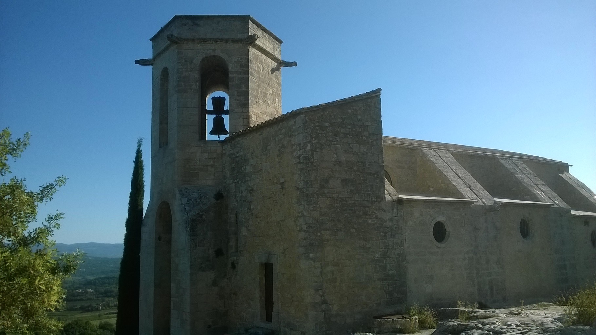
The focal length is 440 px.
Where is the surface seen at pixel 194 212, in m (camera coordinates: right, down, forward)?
(-2.53, 1.11, 10.82)

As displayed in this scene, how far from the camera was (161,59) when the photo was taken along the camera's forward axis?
12.6m

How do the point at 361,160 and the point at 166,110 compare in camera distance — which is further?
the point at 166,110

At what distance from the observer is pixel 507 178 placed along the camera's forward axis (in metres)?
14.6

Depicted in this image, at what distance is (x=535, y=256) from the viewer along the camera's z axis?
12.7 metres

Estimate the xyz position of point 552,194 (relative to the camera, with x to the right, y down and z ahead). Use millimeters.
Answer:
(8166, 877, 14203)

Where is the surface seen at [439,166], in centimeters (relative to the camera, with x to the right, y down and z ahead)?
(406, -3, 1270)

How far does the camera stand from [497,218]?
1190cm

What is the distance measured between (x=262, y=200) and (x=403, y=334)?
404 centimetres

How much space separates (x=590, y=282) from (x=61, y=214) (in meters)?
15.2

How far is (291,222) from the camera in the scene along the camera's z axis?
9.08 metres

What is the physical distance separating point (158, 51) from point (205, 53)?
1768 millimetres

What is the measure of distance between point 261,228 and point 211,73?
5.49 metres

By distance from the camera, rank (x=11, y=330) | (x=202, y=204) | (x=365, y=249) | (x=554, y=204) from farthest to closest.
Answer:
(x=554, y=204) → (x=202, y=204) → (x=365, y=249) → (x=11, y=330)

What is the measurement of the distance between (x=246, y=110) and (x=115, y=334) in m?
8.89

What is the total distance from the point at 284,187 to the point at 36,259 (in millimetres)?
4757

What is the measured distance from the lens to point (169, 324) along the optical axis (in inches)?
476

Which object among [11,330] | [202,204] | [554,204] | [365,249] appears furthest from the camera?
[554,204]

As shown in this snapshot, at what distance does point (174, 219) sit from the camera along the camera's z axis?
1123 centimetres

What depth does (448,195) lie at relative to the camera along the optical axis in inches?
467

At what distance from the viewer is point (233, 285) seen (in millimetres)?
10773

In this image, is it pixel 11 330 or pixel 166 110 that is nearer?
pixel 11 330

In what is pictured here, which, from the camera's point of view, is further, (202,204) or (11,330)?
(202,204)
